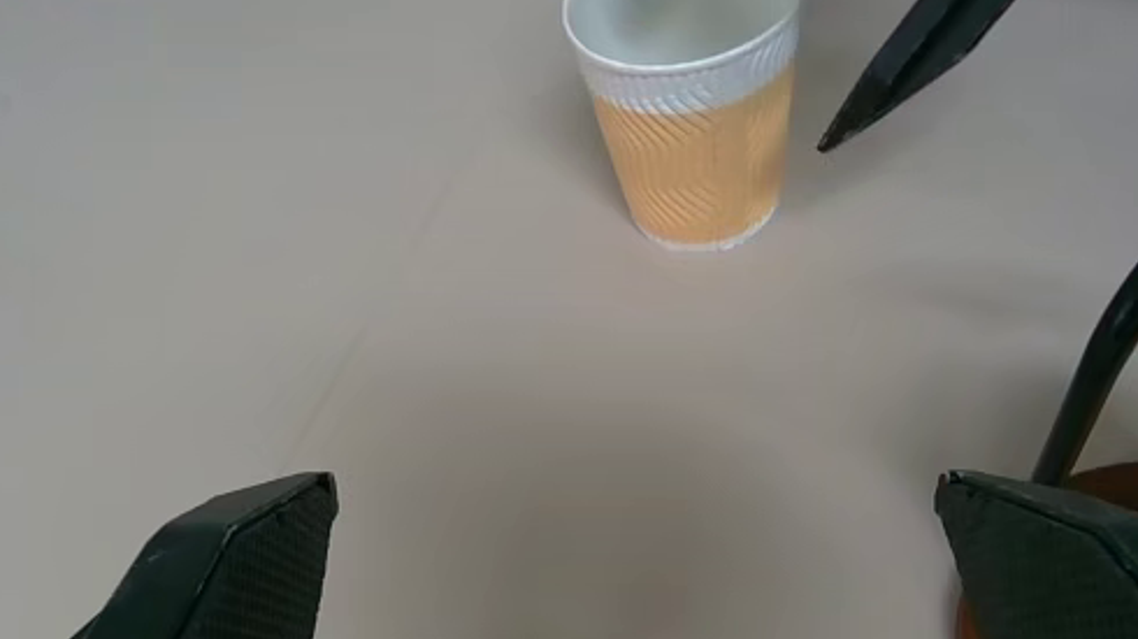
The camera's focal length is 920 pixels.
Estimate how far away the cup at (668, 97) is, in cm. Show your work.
Real size ≈ 6.0 cm
Edge pixels: (599, 120), (793, 56)
Size in pixels = √((793 − 599)² + (120 − 56)²) = 204 px
Depth = focal length × real size ÷ size in pixels = 920 × 6.0 ÷ 204 = 27.1 cm
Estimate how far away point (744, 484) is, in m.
0.27
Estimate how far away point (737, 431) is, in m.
0.28
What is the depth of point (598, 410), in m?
0.30
